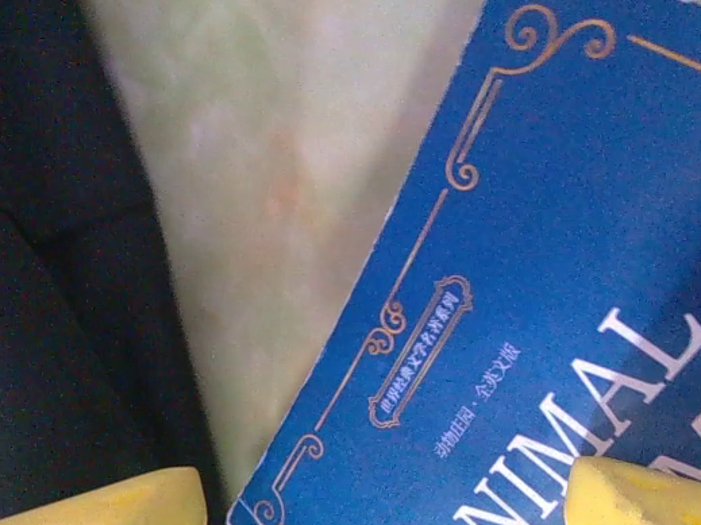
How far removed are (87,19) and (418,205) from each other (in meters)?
0.14

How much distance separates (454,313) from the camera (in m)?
0.10

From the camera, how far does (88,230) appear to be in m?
0.14

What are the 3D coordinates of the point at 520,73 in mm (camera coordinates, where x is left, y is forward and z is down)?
(-28, 87, -31)

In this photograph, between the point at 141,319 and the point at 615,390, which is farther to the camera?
the point at 141,319

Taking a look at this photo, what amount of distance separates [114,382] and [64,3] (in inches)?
4.41

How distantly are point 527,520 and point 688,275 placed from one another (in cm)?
5.2

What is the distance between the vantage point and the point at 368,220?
12.3cm

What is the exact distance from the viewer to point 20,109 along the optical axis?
0.14m

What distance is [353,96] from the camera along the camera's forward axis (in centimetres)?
12.2

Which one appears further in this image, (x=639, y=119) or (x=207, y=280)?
(x=207, y=280)

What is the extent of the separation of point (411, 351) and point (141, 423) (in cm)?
7.8

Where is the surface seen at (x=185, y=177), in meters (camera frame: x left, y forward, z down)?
(0.049, 0.159, -0.025)

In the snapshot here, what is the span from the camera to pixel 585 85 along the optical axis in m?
0.08

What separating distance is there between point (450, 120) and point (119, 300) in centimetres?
9.9

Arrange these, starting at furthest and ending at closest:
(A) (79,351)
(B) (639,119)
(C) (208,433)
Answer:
(C) (208,433) > (A) (79,351) > (B) (639,119)

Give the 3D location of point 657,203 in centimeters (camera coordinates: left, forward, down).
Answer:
(-4.6, 7.7, -0.9)

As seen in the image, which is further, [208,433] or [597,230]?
[208,433]

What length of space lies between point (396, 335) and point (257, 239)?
0.06m

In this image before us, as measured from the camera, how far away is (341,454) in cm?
11.8

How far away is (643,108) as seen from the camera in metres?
0.08

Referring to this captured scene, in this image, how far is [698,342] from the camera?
2.97 inches

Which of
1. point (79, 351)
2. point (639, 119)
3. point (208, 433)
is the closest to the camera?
point (639, 119)
